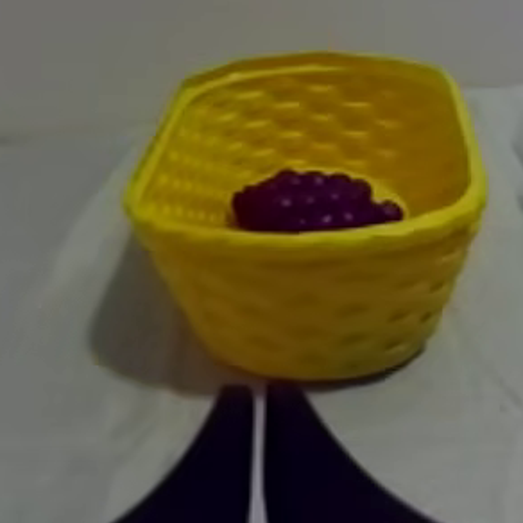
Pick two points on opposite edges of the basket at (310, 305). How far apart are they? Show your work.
True size ≈ 17.4 cm
Opposite edges: (129, 216), (479, 216)
Apparent size = 479 - 129 = 350 px
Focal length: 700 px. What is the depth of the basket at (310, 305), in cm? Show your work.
Depth = focal length · true size / apparent size = 700 · 17.4 / 350 = 34.8 cm
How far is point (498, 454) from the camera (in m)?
0.331
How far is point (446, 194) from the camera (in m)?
0.426
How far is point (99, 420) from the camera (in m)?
0.396
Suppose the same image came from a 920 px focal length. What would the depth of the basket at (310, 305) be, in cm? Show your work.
Depth = focal length · true size / apparent size = 920 · 17.4 / 350 = 45.7 cm
